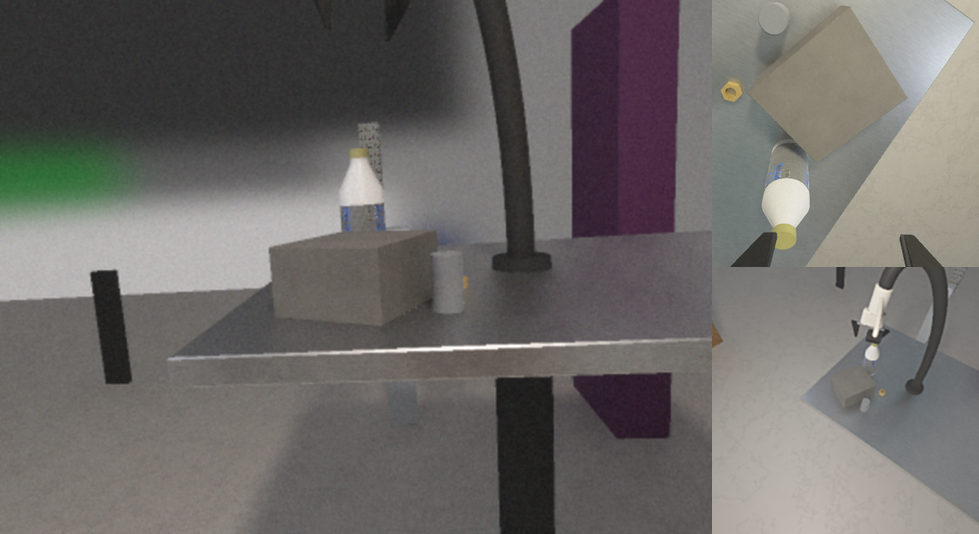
The depth of the box @ [828, 85] is 34.2 centimeters.
From the lens, the bottle @ [786, 191] is about 33.5 centimeters away.
Looking through the camera, point [742, 243] is about 55.7 centimeters away.
The depth gap between the cylinder @ [774, 18] and the farther point [970, 142] is 121.6 centimeters.
The distance between the lens and point [894, 70] is 43.3 centimeters.
distance from the box @ [828, 85] to the nut @ [729, 96] is roughly 17.0 centimeters
Point [799, 38] lies at roughly 38.9 centimeters from the camera.
